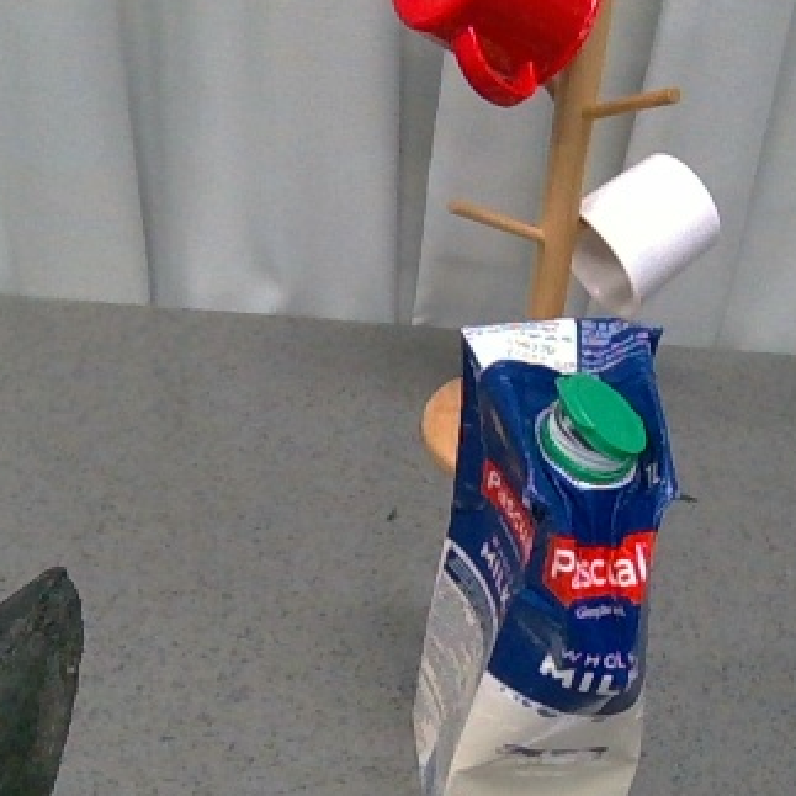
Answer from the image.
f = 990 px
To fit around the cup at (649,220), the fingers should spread 86 mm.
